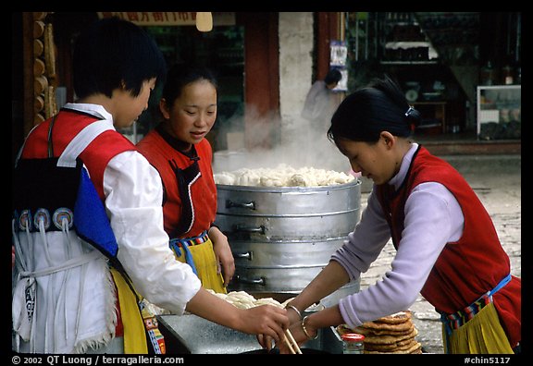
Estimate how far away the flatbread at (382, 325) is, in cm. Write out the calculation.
Edge pixels: (359, 326), (414, 327)
Real size ~ 30.1 cm
Size in the image = sqrt((414 - 359)**2 + (327 - 326)**2) = 55 px
Focal length ~ 680 px
Depth = focal length * real size / size in the image = 680 * 30.1 / 55 = 372.1 cm
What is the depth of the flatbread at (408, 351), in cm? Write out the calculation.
Edge pixels: (365, 348), (422, 348)
Real size ~ 31.4 cm
Size in the image = 422 - 365 = 57 px
Depth = focal length * real size / size in the image = 680 * 31.4 / 57 = 374.6 cm
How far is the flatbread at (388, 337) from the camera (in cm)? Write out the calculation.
Edge pixels: (364, 340), (417, 335)
Real size ~ 29.1 cm
Size in the image = sqrt((417 - 364)**2 + (340 - 335)**2) = 53 px
Depth = focal length * real size / size in the image = 680 * 29.1 / 53 = 373.4 cm
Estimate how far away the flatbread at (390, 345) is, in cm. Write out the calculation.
Edge pixels: (364, 345), (421, 346)
Real size ~ 31.6 cm
Size in the image = sqrt((421 - 364)**2 + (346 - 345)**2) = 57 px
Depth = focal length * real size / size in the image = 680 * 31.6 / 57 = 377.0 cm
